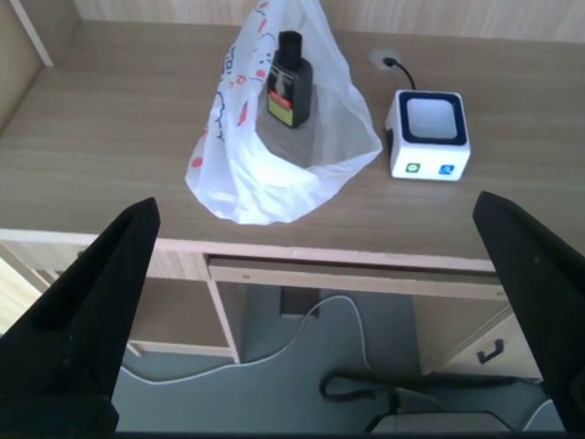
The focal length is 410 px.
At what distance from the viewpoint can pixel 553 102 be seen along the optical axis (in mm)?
655

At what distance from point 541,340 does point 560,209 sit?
0.513 m

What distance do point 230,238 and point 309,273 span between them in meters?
0.141

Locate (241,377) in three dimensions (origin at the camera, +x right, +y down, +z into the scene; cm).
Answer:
(-13.2, 40.3, 104.2)

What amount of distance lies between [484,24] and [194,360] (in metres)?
0.970

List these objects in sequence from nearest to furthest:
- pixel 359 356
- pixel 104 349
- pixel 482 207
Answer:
pixel 104 349, pixel 482 207, pixel 359 356

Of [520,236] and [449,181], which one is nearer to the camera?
[520,236]

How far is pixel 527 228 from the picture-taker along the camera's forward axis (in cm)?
10.7

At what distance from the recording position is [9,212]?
490 millimetres

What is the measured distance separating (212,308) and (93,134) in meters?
0.572

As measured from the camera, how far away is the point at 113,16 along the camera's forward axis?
0.726 metres

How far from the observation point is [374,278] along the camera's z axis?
1.901ft

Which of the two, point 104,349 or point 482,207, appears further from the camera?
point 482,207

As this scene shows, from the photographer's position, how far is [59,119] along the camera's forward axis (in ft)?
1.926

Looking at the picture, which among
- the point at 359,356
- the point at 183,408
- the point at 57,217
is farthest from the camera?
the point at 359,356

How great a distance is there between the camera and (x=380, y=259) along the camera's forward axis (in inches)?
19.24

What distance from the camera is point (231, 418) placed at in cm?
98.7

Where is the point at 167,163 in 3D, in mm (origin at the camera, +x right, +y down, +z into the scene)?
(-168, -74, 547)

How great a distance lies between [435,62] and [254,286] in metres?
0.751

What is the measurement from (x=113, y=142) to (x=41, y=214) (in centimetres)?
13.7

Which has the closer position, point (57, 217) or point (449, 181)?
point (57, 217)

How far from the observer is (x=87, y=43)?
0.696 meters

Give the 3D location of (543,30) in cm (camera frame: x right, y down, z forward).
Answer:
(42.6, -32.2, 72.8)
